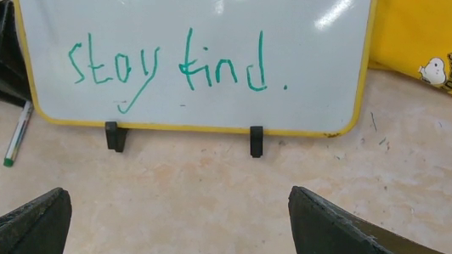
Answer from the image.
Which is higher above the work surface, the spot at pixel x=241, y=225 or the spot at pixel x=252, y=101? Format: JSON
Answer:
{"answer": "spot at pixel x=252, y=101"}
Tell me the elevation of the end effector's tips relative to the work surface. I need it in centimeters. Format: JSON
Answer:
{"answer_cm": 22.1}
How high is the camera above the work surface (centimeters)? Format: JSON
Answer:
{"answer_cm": 35.8}
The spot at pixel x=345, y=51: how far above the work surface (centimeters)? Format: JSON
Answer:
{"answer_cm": 9.5}
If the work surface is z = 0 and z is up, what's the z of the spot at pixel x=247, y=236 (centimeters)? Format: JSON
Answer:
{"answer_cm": 0.0}
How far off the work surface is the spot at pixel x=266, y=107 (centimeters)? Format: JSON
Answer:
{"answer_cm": 4.9}
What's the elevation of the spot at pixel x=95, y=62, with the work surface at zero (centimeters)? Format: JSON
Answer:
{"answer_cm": 8.7}
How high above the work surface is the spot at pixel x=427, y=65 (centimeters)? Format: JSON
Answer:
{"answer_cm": 3.0}
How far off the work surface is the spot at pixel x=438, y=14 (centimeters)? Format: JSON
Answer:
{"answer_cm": 4.6}
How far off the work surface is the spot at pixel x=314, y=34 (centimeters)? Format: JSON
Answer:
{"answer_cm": 10.7}
